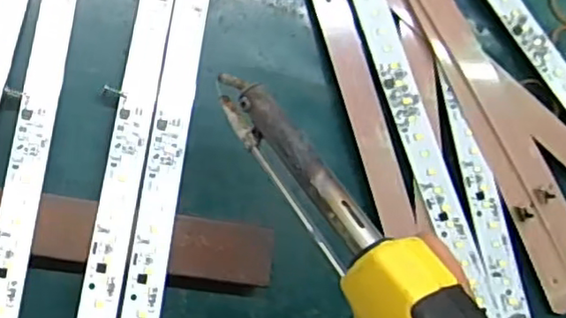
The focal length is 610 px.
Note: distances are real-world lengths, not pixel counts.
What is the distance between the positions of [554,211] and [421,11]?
0.426ft

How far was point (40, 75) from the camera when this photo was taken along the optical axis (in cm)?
28.2

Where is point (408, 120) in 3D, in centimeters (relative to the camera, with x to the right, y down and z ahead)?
(6.4, -2.1, 35.6)

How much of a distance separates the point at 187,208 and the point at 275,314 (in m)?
0.07

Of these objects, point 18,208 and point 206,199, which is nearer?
point 18,208

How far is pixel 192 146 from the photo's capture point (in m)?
0.32

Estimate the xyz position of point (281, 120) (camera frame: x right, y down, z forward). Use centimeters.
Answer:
(-0.2, -1.6, 26.0)

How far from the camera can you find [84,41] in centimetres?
29.9

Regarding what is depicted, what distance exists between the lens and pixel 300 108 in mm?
339

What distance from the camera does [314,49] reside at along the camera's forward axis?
34.6 cm

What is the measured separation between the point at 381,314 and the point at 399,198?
0.438 feet

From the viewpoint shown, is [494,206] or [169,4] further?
[494,206]

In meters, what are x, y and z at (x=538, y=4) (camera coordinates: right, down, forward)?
(0.142, -0.090, 0.398)

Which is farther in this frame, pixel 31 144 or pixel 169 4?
pixel 169 4

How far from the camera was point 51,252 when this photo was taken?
0.892 ft

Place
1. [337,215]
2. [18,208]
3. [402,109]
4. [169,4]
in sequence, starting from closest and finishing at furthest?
[337,215] → [18,208] → [169,4] → [402,109]

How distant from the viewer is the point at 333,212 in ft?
0.80

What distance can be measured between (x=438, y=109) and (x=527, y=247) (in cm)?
8.9

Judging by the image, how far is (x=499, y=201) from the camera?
36.5cm

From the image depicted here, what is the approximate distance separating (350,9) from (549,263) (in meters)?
0.18

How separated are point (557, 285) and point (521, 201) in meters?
0.05

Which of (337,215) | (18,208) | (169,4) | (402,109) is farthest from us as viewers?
(402,109)

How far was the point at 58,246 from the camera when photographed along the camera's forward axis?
27.3 centimetres
